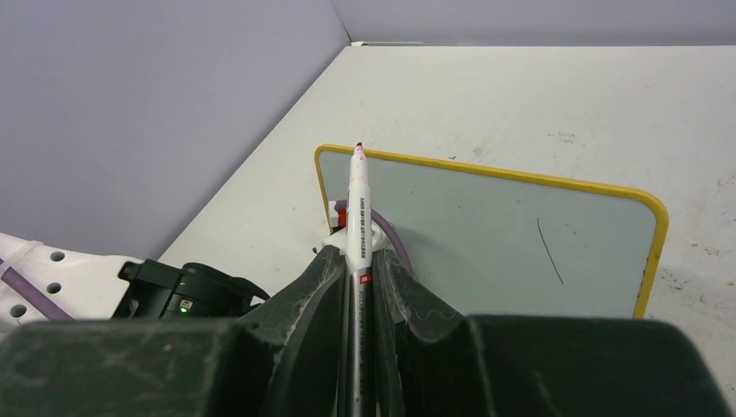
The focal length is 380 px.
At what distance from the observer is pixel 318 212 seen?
0.630 metres

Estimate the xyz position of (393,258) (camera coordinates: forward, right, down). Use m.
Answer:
(0.126, 0.009, 0.017)

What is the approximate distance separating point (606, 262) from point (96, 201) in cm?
74.1

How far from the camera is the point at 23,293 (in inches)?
8.53

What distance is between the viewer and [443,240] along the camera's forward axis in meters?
0.312

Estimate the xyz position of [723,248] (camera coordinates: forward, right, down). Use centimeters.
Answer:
(36.8, 35.4, 4.0)

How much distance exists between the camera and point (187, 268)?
272 millimetres

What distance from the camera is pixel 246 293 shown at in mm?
294

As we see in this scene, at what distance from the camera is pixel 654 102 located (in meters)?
0.501

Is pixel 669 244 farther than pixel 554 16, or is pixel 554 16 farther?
pixel 554 16

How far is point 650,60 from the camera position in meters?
0.544

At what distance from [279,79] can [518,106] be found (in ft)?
1.712

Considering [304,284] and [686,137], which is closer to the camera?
[304,284]

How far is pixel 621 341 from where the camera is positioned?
0.103 feet

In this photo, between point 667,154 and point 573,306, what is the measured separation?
309mm

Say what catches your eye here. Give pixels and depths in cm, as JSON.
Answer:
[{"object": "white marker", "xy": [358, 200], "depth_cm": 15.0}]

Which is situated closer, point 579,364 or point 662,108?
point 579,364

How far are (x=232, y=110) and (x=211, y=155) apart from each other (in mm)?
102
